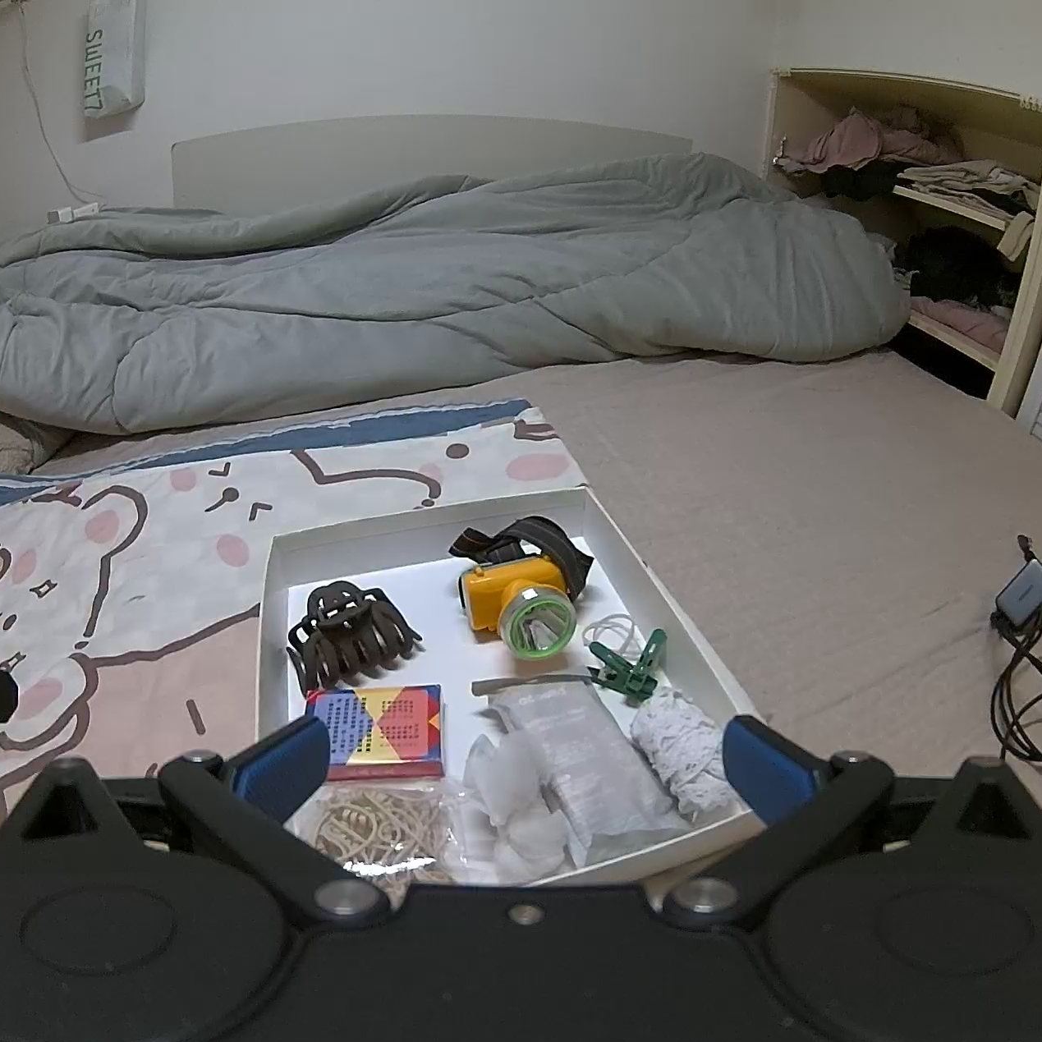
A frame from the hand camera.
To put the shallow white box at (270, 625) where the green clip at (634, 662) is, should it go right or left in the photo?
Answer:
right
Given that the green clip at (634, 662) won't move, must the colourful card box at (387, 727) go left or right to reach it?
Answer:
right
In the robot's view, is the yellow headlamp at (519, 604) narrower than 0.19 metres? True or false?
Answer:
true
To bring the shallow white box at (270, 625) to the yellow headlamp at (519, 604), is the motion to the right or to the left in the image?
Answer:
right
